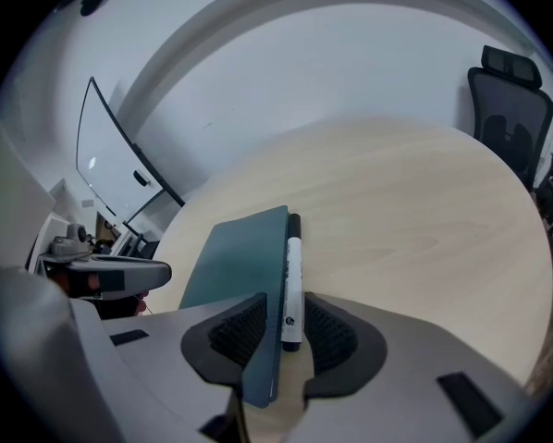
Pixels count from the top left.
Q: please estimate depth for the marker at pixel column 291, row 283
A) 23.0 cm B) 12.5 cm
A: B
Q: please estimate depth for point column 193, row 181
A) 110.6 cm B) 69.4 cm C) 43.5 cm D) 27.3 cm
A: A
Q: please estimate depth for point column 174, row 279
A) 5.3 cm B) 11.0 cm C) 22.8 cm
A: C
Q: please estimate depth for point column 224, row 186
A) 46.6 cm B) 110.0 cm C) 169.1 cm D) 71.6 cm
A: A
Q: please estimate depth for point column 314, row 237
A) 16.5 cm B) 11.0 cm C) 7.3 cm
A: A
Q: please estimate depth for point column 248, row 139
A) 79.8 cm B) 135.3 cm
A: A
